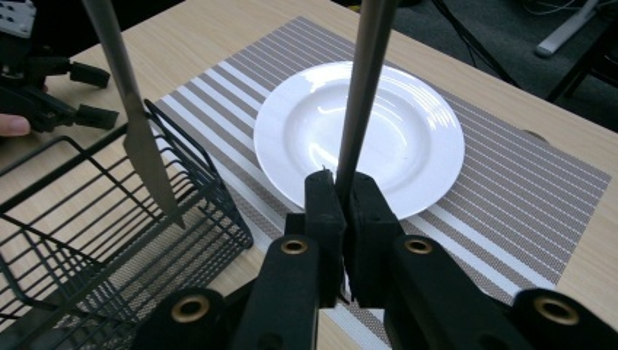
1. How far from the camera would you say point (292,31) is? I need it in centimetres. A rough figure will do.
48 cm
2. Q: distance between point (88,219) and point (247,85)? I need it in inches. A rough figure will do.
9 in
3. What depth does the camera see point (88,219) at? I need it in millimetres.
312 mm
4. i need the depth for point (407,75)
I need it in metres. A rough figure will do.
0.36 m
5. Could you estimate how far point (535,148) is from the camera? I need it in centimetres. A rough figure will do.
35 cm
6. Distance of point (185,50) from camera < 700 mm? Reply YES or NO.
YES
